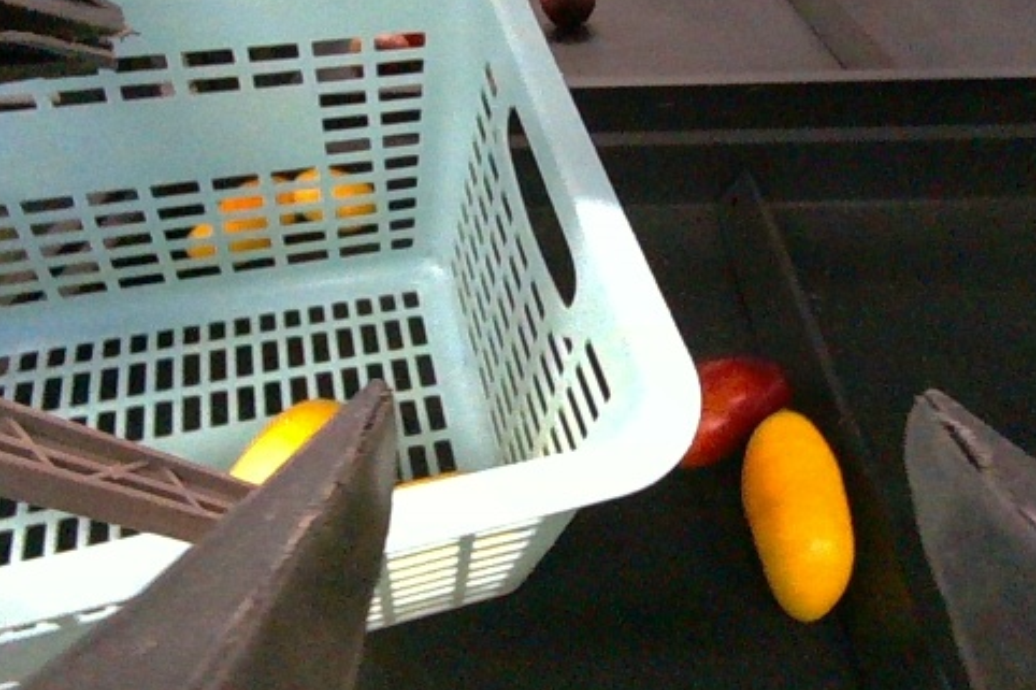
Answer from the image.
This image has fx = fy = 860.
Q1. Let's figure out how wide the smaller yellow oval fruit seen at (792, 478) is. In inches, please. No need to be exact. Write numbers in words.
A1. two inches

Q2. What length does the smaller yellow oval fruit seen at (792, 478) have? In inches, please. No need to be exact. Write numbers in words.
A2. five inches

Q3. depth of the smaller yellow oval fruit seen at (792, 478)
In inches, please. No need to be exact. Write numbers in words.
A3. twenty inches

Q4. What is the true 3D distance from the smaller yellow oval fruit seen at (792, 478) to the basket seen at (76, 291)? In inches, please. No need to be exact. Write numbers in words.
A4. seventeen inches

